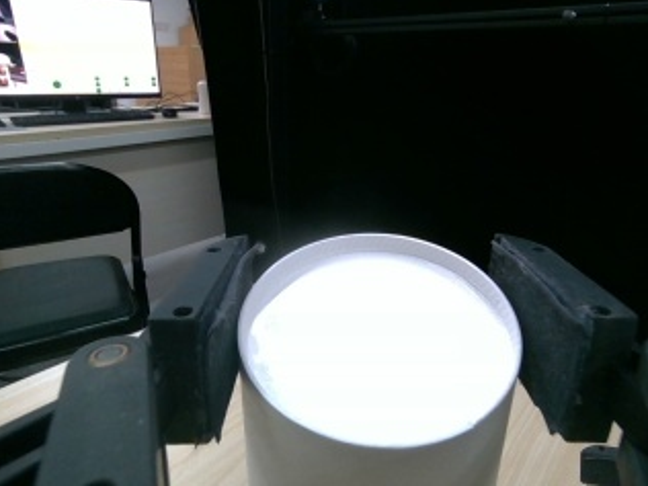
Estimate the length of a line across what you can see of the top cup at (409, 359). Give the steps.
Actual size ≈ 4.9 cm
Edges: (243, 359), (519, 359)
Size in pixels = 519 − 243 = 276 px
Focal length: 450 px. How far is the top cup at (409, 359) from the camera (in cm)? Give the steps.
Depth = focal length × actual size / size in pixels = 450 × 4.9 / 276 = 8.0 cm
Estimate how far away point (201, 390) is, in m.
0.07
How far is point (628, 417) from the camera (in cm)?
6.8
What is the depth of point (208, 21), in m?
1.25
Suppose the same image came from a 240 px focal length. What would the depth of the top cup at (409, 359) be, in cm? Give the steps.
Depth = focal length × actual size / size in pixels = 240 × 4.9 / 276 = 4.3 cm
